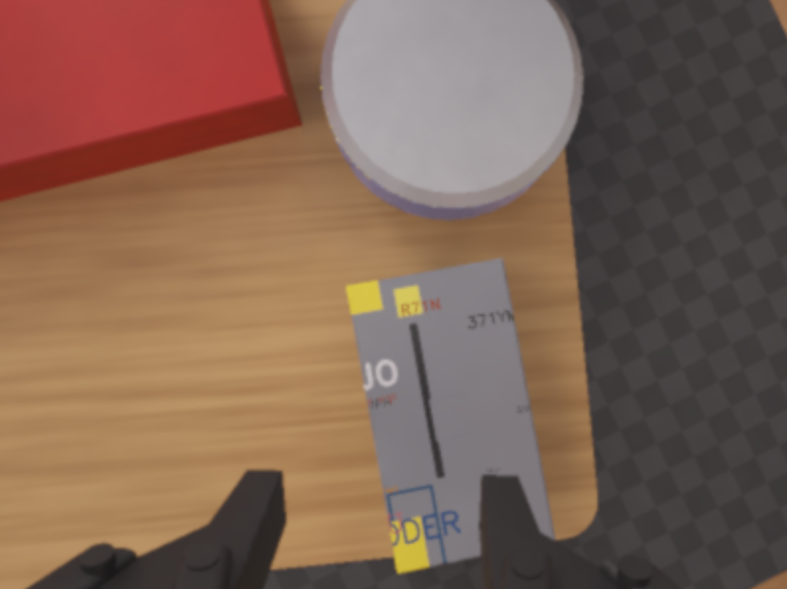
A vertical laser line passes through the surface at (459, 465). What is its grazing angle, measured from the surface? 90 degrees
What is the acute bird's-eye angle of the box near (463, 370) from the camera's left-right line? 80 degrees
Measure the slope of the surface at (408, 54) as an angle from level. 0 degrees
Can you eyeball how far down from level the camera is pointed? 88 degrees
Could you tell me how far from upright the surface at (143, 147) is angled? 0 degrees
